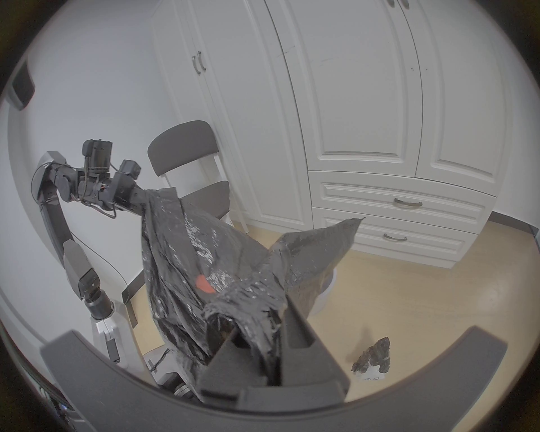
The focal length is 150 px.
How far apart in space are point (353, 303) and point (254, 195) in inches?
29.30

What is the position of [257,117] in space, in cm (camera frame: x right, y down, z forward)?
(-4.8, -40.2, 52.2)

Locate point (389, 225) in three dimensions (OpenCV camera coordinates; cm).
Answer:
(50.3, 4.0, 50.4)

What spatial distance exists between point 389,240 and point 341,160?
42.8 centimetres

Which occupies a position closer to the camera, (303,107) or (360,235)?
(303,107)

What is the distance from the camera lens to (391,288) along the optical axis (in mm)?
491

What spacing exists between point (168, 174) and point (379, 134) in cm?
115.4

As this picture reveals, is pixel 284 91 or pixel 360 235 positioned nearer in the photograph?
pixel 284 91

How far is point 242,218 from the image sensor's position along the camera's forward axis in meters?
0.99

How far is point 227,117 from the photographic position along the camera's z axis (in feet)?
1.91

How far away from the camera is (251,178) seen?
0.77 meters

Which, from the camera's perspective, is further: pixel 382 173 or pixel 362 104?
pixel 382 173

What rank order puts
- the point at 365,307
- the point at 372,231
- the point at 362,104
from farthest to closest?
the point at 372,231, the point at 365,307, the point at 362,104

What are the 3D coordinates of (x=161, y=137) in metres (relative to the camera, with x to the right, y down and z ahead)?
(-0.566, -0.412, 0.592)

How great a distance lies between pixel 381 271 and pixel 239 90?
40.41 inches

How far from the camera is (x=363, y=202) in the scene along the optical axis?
518 mm

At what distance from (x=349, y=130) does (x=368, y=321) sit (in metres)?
0.71

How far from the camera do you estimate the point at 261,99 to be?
463 millimetres

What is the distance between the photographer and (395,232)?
1.651 feet

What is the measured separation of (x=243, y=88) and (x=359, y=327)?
3.443 ft

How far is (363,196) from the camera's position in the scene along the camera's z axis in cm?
50.1

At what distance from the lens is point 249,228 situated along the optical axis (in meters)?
1.08

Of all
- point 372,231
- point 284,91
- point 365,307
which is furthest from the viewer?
point 372,231
